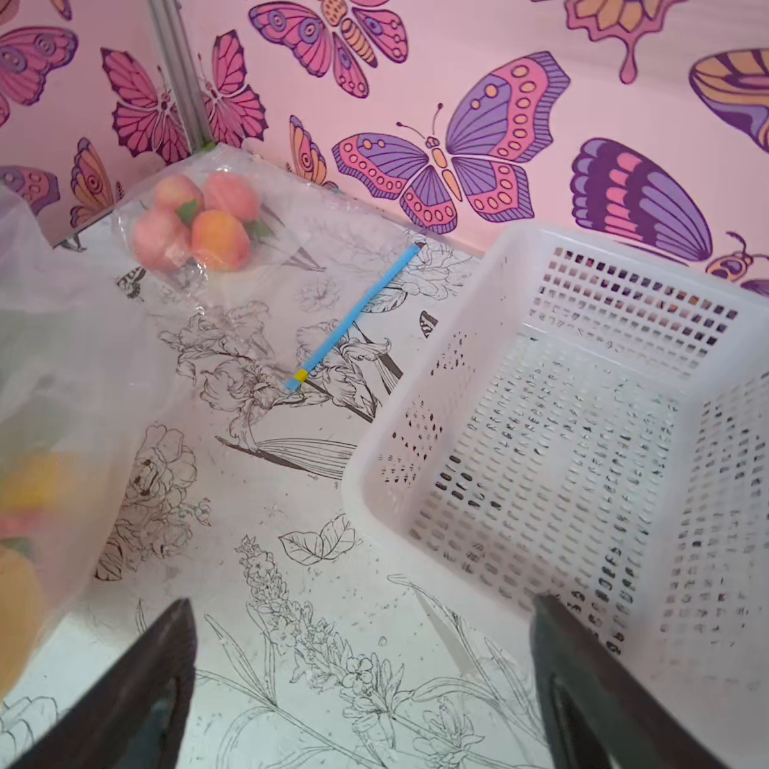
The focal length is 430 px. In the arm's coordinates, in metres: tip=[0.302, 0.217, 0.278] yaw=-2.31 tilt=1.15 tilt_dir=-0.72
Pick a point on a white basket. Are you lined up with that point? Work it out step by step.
White basket: at (587, 455)
Spot straight below the gripper: (377, 714)
Offset right in the picture ≈ 0.200 m
Offset up in the picture ≈ 0.184 m
Picture right, in the arm's axes = (cos(yaw), sin(yaw)) = (cos(-2.31), sin(-2.31)) = (-0.674, -0.739)
Picture up, in the arm's axes = (-sin(yaw), cos(yaw)) = (0.739, -0.674)
Move = offset right × picture right + offset up × picture up = 0.200 × (-0.674, -0.739) + 0.184 × (0.739, -0.674) = (0.001, -0.272) m
Target = tip + move = (0.302, 0.217) + (0.001, -0.272) = (0.303, -0.055) m
Distance to move = √(0.001² + (-0.272)²) = 0.272 m
Lined up (within 0.02 m)? 0.272 ≥ 0.02, so no
